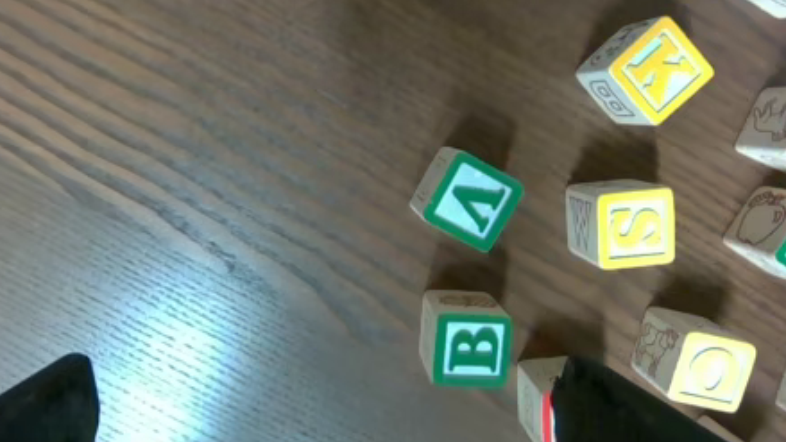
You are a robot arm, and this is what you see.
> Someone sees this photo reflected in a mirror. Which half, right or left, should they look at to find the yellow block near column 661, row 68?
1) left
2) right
1
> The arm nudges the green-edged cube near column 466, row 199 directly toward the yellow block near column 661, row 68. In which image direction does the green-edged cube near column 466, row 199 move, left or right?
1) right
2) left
1
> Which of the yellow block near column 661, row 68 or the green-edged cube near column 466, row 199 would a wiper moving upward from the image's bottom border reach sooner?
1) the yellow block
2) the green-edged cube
2
